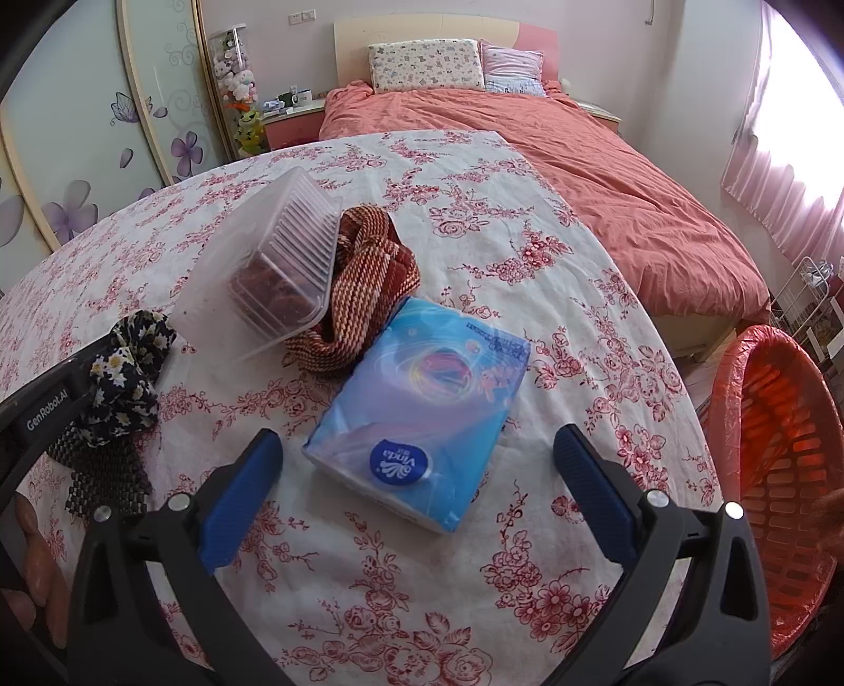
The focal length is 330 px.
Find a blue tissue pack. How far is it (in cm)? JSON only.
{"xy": [422, 407], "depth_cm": 9.9}
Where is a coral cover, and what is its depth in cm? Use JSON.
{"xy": [607, 169], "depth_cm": 86.1}
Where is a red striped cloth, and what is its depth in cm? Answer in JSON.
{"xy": [364, 296], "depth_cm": 11.9}
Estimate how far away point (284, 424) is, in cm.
11.7
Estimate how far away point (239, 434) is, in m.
0.114
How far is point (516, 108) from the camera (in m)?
1.257
